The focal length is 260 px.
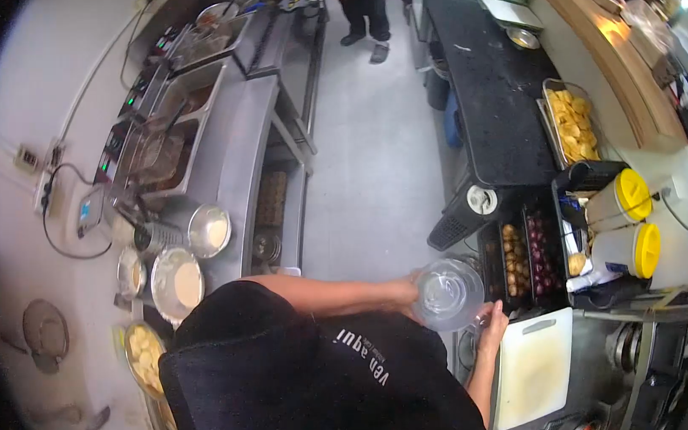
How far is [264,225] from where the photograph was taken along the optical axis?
135.1 centimetres

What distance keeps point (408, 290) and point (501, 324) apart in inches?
7.31

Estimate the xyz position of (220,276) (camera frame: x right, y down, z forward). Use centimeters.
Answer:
(-36.3, 17.8, 68.4)

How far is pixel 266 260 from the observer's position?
50.05 inches

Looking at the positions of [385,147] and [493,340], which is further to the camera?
[385,147]

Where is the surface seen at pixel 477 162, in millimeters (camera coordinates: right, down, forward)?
(416, -165, 729)

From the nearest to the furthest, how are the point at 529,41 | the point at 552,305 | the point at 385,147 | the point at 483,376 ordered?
the point at 483,376 → the point at 552,305 → the point at 529,41 → the point at 385,147

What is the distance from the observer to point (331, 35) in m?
1.948

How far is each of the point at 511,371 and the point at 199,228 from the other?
967 mm

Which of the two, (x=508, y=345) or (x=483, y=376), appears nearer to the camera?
(x=483, y=376)

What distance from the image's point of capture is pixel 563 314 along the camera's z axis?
1.614 ft

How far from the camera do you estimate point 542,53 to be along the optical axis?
0.830 metres

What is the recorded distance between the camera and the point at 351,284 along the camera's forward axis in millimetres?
426

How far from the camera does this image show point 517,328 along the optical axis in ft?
1.721

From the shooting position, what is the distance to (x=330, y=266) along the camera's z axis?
4.721ft

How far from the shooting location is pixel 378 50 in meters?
1.807

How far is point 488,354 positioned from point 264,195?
1.270 meters

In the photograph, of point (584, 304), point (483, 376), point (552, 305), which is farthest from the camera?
point (552, 305)

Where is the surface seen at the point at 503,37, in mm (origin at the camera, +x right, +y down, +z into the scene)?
(758, -877, 870)

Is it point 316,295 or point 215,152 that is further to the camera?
point 215,152

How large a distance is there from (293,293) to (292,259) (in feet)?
3.308

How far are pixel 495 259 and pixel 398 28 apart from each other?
1911 mm

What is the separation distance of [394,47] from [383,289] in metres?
2.037
